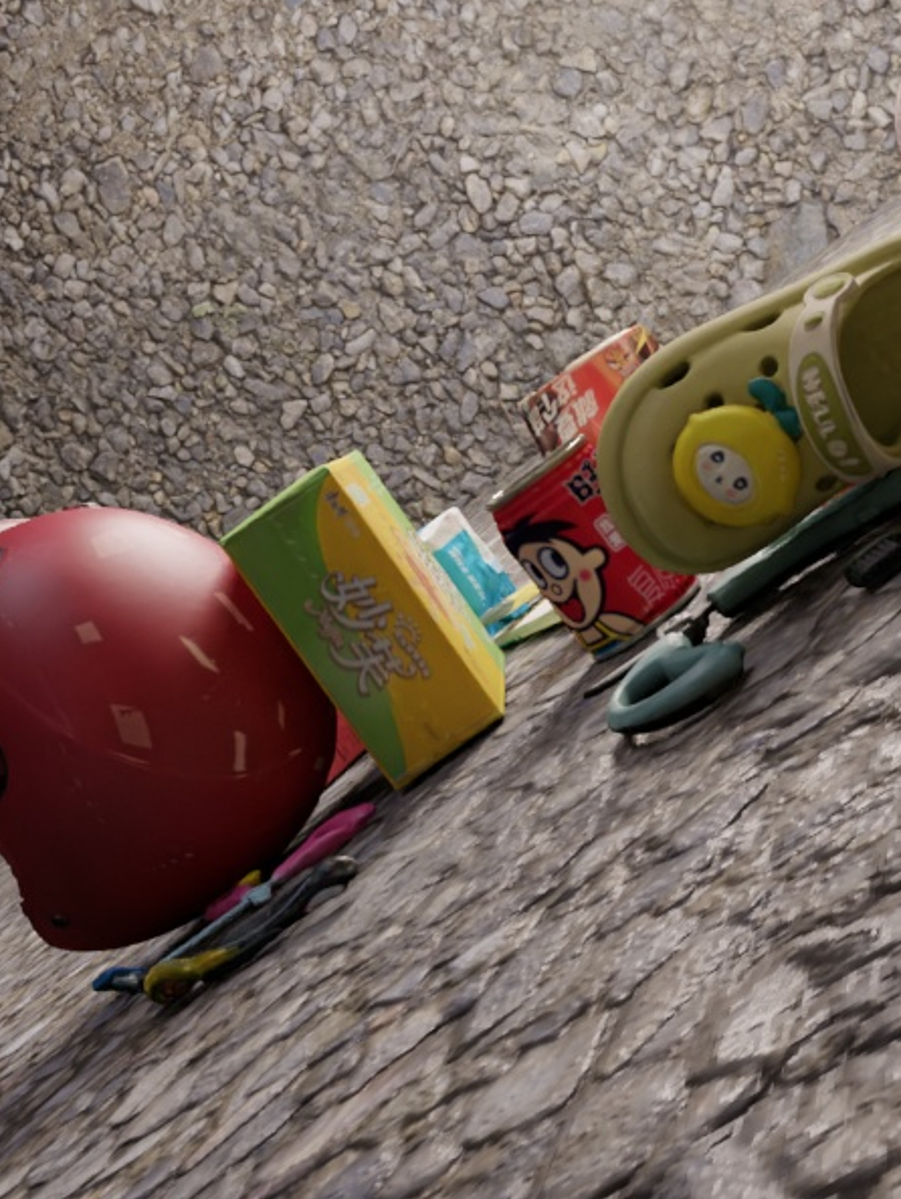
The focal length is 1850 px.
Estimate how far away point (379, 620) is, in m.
0.981
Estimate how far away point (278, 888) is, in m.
0.877
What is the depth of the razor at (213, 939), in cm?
80.3
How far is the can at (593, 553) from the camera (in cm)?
89.6
